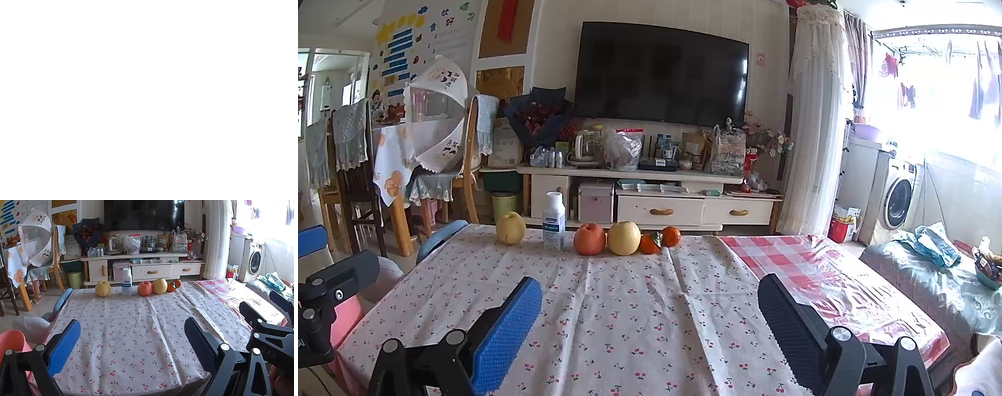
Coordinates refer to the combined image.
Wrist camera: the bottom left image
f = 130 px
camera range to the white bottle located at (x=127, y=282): 24 inches
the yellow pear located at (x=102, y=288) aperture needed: 3 inches
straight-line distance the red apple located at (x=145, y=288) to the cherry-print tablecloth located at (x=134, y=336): 11 inches
